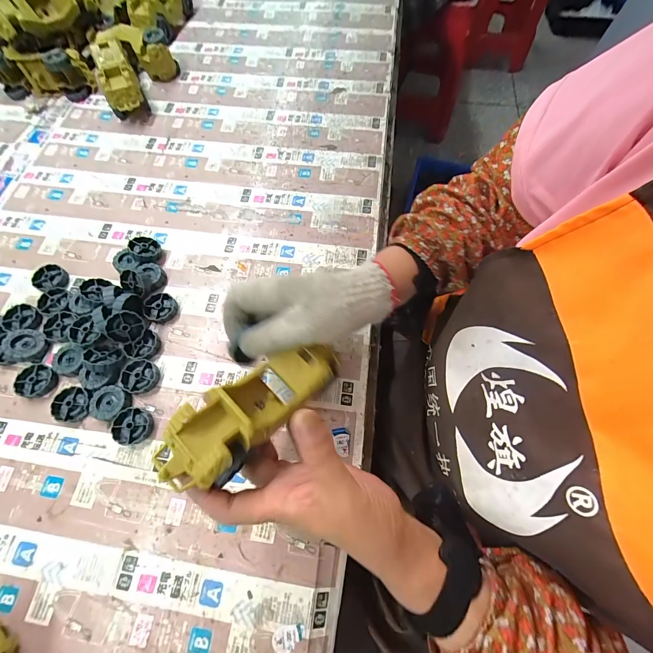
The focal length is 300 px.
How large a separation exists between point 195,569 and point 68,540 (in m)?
0.133

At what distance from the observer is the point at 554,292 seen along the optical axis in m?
0.210

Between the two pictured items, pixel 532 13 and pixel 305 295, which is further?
pixel 532 13

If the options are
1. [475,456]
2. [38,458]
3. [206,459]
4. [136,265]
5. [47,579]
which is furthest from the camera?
[136,265]

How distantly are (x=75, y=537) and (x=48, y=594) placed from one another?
4.7 centimetres

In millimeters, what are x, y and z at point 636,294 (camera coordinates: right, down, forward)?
(176, -18, 172)

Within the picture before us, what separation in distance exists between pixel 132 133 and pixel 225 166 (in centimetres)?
18.7

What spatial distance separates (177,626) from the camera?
0.908 ft

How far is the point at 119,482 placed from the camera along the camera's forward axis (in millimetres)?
318

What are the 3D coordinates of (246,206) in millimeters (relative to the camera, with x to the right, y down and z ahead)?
(-123, -185, 464)

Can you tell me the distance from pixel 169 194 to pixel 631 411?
57.5 centimetres

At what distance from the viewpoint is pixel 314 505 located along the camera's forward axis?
20.5cm

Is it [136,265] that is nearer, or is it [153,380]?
[153,380]

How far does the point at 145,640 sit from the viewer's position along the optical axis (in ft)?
0.900

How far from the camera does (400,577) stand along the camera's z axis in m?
0.203

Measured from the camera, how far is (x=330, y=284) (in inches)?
10.66

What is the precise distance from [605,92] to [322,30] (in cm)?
54.7

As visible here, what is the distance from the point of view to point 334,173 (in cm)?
47.7

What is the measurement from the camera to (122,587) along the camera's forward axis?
28.7 cm

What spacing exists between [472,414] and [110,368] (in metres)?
0.393

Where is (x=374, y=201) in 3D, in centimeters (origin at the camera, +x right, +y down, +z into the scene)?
(7.4, -19.3, 46.6)

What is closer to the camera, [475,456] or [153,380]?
[475,456]

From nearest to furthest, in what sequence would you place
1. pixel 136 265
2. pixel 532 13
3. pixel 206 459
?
pixel 206 459 < pixel 136 265 < pixel 532 13
